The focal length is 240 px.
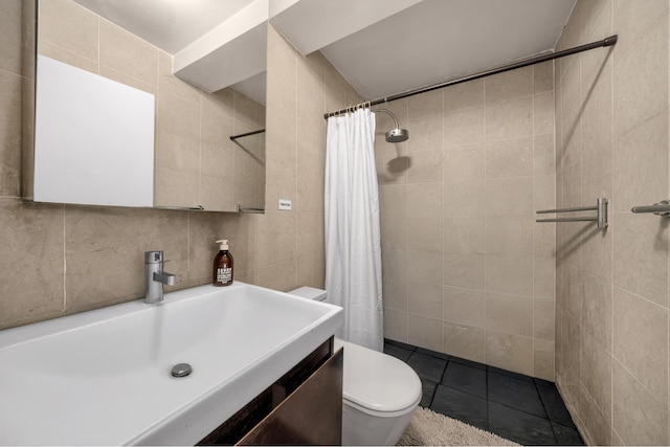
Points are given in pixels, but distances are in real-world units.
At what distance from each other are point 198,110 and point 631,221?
1.56m

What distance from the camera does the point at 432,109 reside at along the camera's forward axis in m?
1.84

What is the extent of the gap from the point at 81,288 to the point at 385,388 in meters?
1.03

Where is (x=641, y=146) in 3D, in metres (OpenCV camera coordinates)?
(0.99, -0.25, 0.77)

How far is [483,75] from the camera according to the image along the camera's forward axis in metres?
1.20

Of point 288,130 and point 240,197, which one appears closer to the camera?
point 240,197

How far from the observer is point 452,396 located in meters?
1.39

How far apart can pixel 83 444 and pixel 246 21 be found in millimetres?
1372

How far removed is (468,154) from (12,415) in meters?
2.13

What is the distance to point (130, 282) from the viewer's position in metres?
0.74

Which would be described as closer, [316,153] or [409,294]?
[316,153]

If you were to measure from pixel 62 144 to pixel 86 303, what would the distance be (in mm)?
422

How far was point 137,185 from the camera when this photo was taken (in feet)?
2.39

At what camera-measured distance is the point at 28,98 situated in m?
0.58

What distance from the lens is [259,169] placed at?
110 cm

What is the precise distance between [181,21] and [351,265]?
1.34 metres

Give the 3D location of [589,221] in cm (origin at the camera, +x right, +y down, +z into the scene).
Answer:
(111, -1, 104)

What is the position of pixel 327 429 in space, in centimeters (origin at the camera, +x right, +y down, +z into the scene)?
(-2, 56, 65)

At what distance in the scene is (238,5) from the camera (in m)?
0.99

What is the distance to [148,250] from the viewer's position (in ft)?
2.53

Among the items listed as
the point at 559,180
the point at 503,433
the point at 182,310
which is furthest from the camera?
the point at 559,180

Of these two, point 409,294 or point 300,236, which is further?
point 409,294

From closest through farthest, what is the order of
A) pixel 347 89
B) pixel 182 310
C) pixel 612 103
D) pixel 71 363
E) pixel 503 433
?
pixel 71 363 < pixel 182 310 < pixel 612 103 < pixel 503 433 < pixel 347 89
